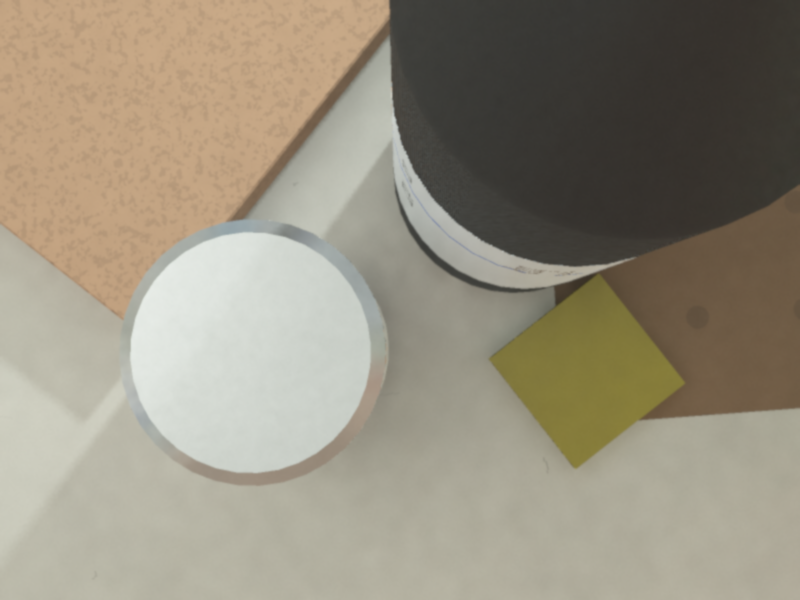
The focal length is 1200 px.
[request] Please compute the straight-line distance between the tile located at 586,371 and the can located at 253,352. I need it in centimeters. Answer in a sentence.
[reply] My estimate is 14.9 cm.
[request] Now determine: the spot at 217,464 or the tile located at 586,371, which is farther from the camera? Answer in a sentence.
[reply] It would be the tile located at 586,371.
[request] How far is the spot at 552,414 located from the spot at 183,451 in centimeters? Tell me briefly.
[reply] About 15.4 cm.
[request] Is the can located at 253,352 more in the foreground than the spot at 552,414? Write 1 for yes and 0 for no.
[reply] 1
